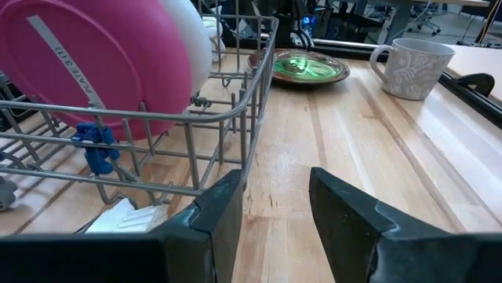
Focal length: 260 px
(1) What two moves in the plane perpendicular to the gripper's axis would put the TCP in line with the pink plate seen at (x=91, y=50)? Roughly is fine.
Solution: Before approaching the pink plate seen at (x=91, y=50), the arm must first move 134 mm left and 52 mm up.
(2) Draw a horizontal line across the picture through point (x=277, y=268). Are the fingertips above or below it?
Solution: The fingertips appear above point (x=277, y=268) in the picture.
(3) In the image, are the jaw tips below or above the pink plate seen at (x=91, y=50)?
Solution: In the image, the jaw tips are below the pink plate seen at (x=91, y=50).
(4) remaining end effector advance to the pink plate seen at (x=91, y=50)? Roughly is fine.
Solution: Only counting the approach direction, the pink plate seen at (x=91, y=50) is forward of the fingertip plane by 111 mm.
